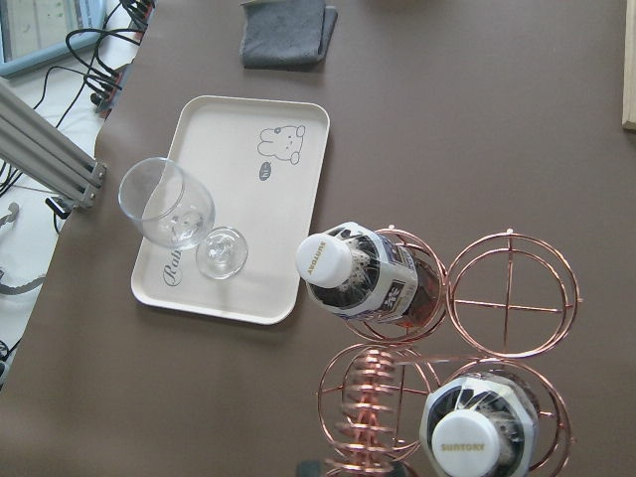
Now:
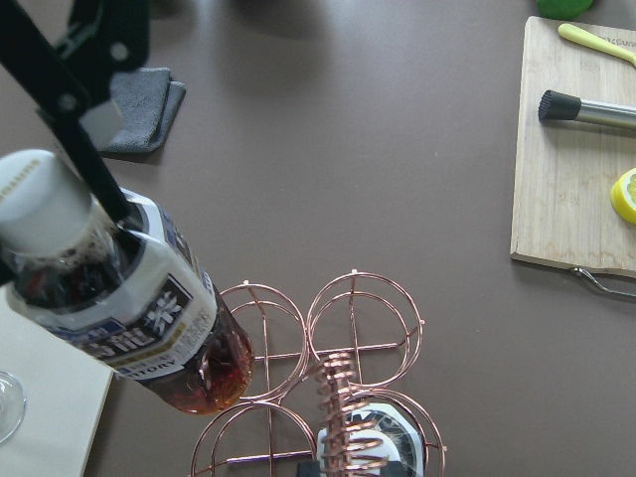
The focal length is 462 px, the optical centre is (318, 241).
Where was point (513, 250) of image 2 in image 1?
[626, 120]
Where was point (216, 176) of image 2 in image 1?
[370, 78]
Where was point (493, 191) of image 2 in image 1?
[605, 75]
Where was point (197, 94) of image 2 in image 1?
[347, 16]
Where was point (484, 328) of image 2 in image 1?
[602, 181]
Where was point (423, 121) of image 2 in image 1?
[541, 23]
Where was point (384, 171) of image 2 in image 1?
[510, 65]
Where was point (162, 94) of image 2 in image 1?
[320, 17]
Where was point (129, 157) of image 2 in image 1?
[299, 68]
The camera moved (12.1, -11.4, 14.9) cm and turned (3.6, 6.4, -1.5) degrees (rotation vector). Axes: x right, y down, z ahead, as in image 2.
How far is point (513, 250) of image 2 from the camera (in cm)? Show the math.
Same point in image 1: (626, 120)
Lens distortion: small
With the camera's turn undone = (626, 120) rotated by (-3.6, -6.4, 1.5) degrees = (555, 164)
Disparity in y = 164 − 250 = -86 px
Pixels from centre = 164 − 241 = -77 px
Depth = (focal length × move down − pixels from centre × move ahead) ÷ disparity = (462 × (-11.4) − (-77) × 14.9) ÷ (-86) = (-5266.8 − (-1147.3)) ÷ (-86) = -4119.5 ÷ (-86) = 47.9 cm
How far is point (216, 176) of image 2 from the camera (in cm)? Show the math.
Same point in image 1: (370, 78)
Lens distortion: small
With the camera's turn undone = (370, 78) rotated by (-3.6, -6.4, 1.5) degrees = (321, 112)
Disparity in x = 321 − 216 = 105 px
Pixels from centre = 321 − 318 = 3 px
Depth = (focal length × move right − pixels from centre × move ahead) ÷ disparity = (462 × 12.1 − 3 × 14.9) ÷ 105 = (5590.2 − 44.7) ÷ 105 = 5545.5 ÷ 105 = 52.8 cm
